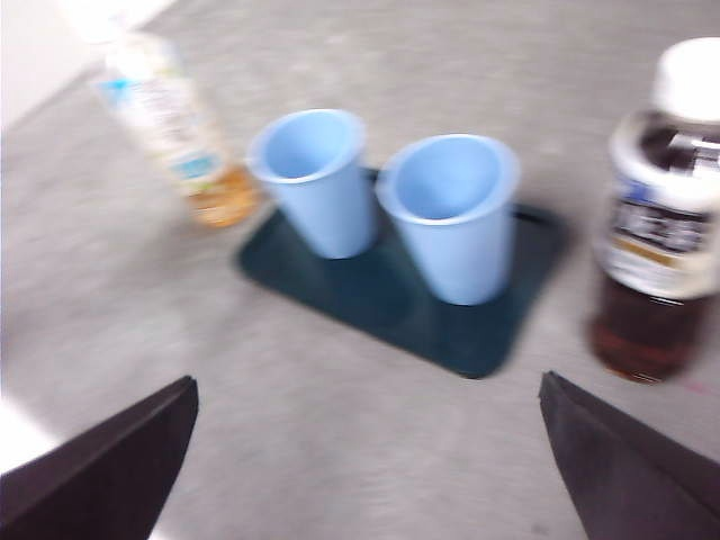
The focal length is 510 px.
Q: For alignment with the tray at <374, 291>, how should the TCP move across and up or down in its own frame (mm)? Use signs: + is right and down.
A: 4, 99
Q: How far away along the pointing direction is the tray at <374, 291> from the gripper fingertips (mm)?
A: 283
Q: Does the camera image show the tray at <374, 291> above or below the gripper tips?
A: Above
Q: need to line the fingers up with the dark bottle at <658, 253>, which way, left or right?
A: right
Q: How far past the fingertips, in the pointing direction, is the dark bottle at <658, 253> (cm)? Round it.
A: 12
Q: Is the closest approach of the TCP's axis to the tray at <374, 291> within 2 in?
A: No
